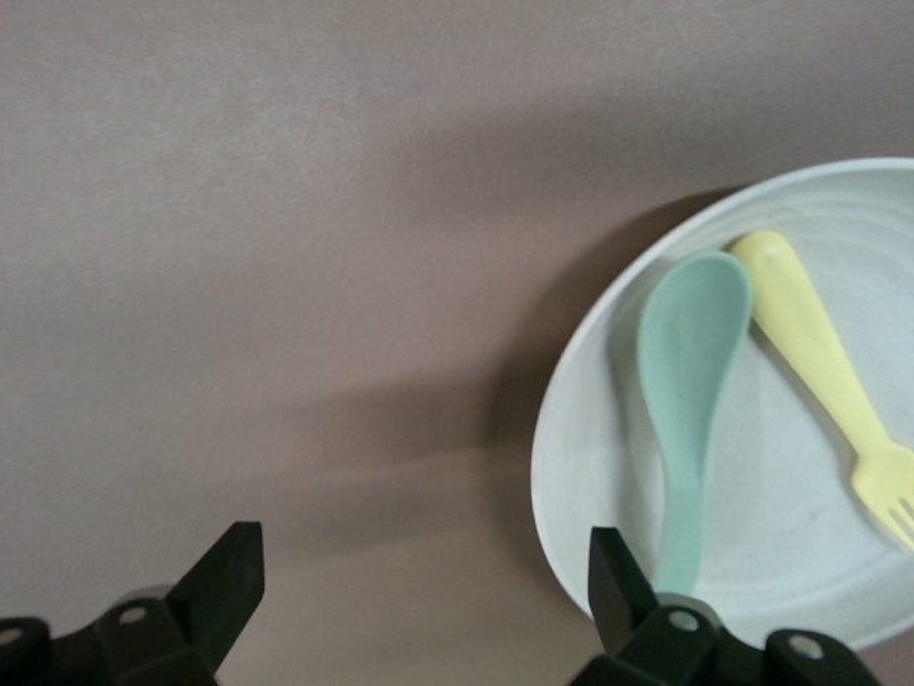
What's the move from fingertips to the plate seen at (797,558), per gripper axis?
15.5 centimeters right, 3.4 centimeters down and 6.9 centimeters forward in the gripper frame.

